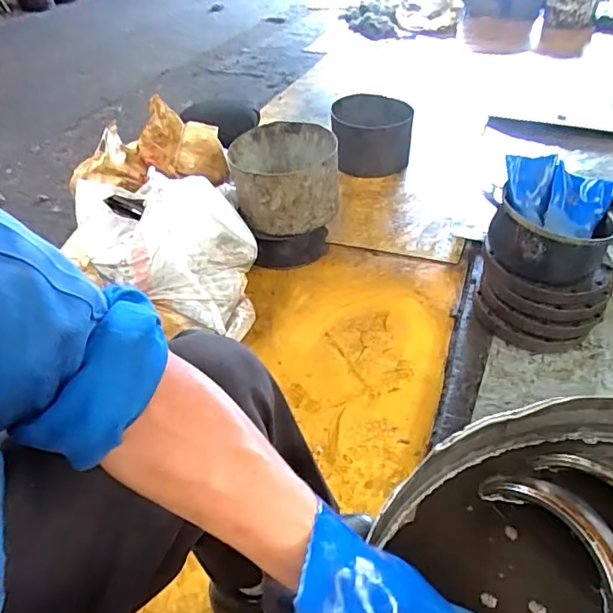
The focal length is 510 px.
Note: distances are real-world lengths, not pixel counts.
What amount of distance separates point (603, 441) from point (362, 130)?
1248 millimetres

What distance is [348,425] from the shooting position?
100.9cm

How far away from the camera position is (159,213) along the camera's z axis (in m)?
1.15

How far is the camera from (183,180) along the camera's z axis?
121.7cm

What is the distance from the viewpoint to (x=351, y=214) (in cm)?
159.6

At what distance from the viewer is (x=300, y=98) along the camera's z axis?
7.028 ft

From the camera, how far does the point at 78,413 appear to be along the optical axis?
0.31 metres

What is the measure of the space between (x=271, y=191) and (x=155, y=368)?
0.94m

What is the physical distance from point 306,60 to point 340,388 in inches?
83.23

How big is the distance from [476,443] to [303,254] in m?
0.99

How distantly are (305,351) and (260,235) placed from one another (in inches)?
13.78

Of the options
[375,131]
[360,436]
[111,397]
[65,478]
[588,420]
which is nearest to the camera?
[111,397]

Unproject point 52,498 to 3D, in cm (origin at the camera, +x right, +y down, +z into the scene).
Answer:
(-19.4, 14.7, 38.7)

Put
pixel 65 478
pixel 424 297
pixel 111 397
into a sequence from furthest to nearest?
pixel 424 297, pixel 65 478, pixel 111 397

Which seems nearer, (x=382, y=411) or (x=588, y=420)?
(x=588, y=420)

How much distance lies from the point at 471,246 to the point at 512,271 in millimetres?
361

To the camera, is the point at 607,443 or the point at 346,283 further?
the point at 346,283

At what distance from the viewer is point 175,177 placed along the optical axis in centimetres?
121.8

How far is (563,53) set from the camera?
7.765 feet

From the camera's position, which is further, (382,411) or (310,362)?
(310,362)

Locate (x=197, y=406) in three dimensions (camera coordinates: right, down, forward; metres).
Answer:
(-0.076, 0.069, 0.350)

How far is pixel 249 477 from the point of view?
33.9cm

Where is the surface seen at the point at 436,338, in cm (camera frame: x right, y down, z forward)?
(30.0, 7.3, 116.3)
